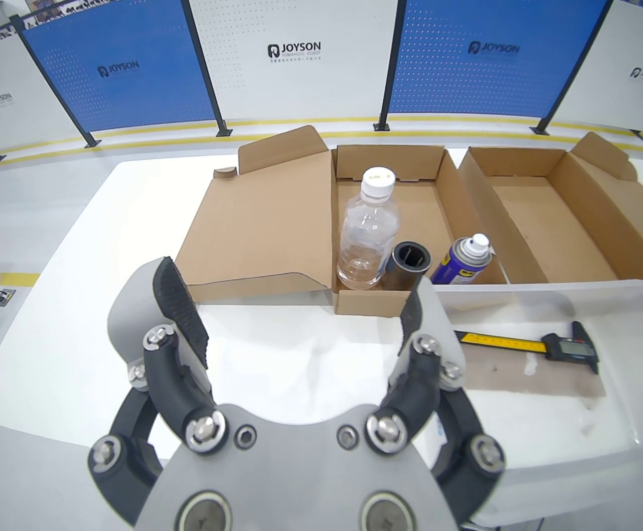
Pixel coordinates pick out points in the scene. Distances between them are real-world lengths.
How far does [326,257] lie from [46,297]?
19.40 inches

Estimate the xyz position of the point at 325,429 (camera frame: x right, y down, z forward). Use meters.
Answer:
(0.006, 0.041, 0.060)

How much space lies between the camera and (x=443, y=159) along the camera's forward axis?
0.455 m

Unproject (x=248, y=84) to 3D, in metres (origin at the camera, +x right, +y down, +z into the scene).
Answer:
(-0.466, -1.536, 1.950)

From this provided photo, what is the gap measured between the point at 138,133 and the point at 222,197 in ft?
8.818

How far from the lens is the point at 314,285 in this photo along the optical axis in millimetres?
290

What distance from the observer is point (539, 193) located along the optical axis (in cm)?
45.6

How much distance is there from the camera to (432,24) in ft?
5.054

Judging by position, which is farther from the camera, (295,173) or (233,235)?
(295,173)

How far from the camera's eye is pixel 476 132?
2027mm

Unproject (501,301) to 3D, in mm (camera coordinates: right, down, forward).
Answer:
(231, 39, 272)

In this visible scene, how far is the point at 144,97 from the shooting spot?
2061 mm

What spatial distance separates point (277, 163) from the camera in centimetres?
49.2

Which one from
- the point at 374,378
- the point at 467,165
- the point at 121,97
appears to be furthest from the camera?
the point at 121,97

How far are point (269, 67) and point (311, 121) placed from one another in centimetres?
54.4

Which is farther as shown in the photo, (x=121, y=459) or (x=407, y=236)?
(x=407, y=236)

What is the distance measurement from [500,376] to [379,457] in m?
0.336

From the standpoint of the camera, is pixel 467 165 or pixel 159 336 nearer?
pixel 159 336

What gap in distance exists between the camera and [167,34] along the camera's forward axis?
167.0 centimetres

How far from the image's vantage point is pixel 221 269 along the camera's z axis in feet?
1.231

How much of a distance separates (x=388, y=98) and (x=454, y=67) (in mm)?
531

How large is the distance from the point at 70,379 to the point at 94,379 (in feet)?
0.132

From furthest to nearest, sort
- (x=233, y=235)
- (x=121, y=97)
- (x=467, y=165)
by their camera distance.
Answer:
(x=121, y=97), (x=467, y=165), (x=233, y=235)
